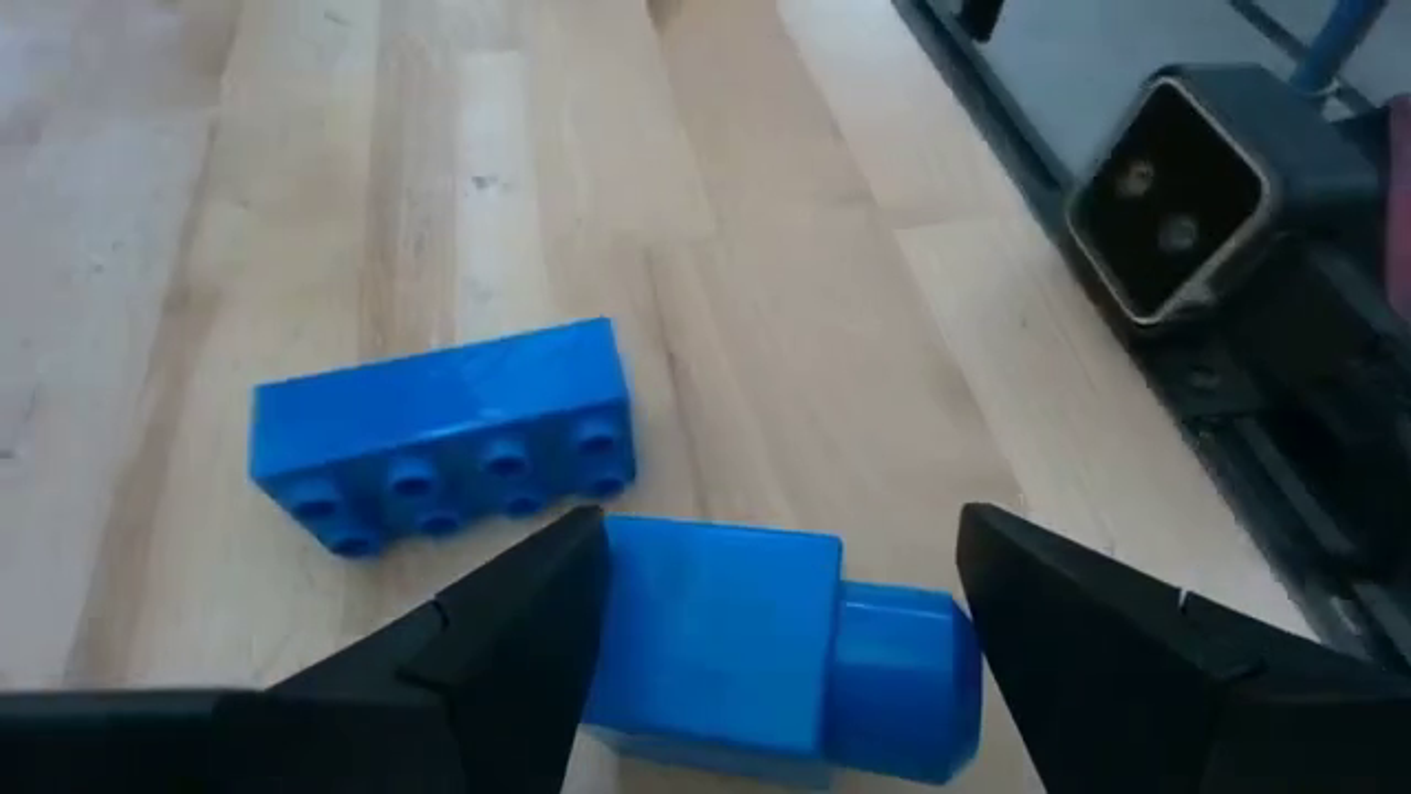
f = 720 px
Operator: If the longer blue brick seen at (444, 431) got shoved away from the shorter blue brick seen at (739, 647), would it move to the right from the camera's view?
Robot: no
Operator: To decrease the gap between the longer blue brick seen at (444, 431) and the shorter blue brick seen at (739, 647) by moving only the longer blue brick seen at (444, 431), do I sweep it right or left in the image?
Robot: right
